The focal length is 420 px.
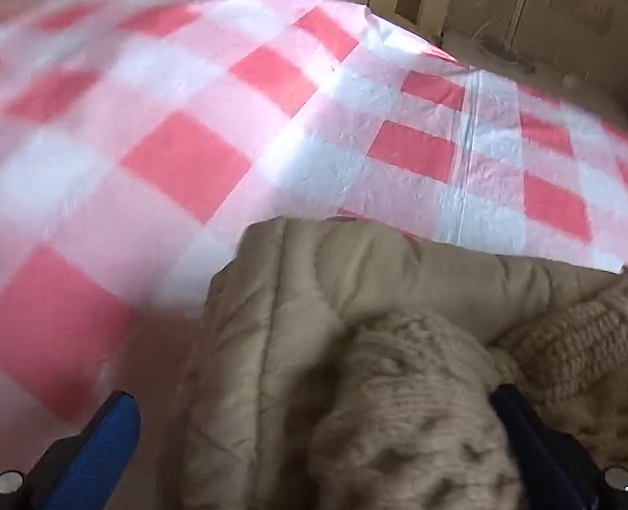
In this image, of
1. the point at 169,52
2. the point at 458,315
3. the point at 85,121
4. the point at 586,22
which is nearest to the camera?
the point at 458,315

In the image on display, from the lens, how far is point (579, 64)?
93.6 cm

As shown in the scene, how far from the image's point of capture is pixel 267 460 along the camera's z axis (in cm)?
8.3

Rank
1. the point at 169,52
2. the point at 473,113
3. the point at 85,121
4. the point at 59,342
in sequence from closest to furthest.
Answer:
the point at 59,342 → the point at 85,121 → the point at 169,52 → the point at 473,113

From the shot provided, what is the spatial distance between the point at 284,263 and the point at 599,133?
0.463 metres

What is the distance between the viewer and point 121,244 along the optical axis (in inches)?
7.15

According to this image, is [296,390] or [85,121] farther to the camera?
[85,121]

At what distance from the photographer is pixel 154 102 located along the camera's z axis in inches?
9.21

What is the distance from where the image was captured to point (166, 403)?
154mm

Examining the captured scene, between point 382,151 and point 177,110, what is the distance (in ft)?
0.471

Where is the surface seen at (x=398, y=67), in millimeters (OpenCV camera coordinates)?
(86, -193, 395)

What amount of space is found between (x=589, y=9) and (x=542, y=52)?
208mm

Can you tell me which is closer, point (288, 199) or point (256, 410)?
point (256, 410)

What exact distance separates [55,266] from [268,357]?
0.124m

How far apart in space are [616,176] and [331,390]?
15.68 inches

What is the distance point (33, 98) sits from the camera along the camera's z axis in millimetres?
219

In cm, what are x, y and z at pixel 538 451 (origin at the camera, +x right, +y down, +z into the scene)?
(5.0, 4.2, 7.6)

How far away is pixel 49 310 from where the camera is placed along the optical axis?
0.497ft

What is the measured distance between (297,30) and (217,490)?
0.370m

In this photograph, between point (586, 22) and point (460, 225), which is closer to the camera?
point (460, 225)

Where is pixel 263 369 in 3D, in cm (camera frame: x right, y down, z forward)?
(-1.2, 2.6, 9.4)

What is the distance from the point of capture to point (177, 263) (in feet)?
0.632

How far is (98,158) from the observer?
19.8 centimetres
